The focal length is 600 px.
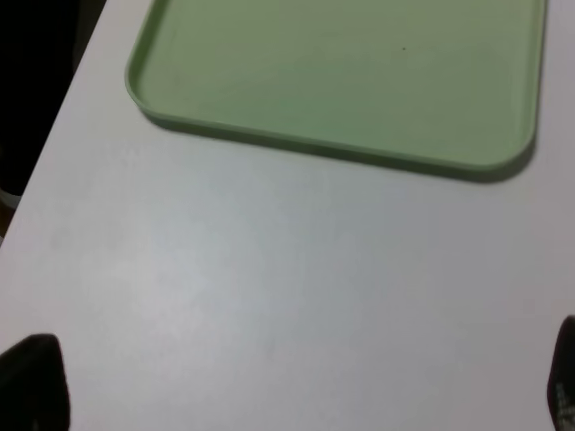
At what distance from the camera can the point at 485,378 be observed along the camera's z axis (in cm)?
32.2

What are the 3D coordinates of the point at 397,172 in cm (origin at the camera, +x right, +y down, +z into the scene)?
(6.8, -2.7, 37.5)

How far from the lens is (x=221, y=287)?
349 millimetres

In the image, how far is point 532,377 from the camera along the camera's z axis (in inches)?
12.69

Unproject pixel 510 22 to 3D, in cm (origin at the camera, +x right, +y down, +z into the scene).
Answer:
(14.9, -12.9, 41.1)

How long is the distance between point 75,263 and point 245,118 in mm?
138

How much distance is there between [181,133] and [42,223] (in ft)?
0.33

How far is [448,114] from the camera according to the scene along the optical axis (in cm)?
38.6

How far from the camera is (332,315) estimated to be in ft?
1.11

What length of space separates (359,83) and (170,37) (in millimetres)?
135

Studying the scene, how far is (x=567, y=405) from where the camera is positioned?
117mm

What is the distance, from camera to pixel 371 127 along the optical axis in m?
0.38

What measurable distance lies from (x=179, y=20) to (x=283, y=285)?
206mm

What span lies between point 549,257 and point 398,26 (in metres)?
0.18

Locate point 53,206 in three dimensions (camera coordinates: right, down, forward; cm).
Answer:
(-14.4, -0.6, 37.6)

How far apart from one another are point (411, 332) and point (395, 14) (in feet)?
0.72

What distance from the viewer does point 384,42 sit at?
41.0 cm

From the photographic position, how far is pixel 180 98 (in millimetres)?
401
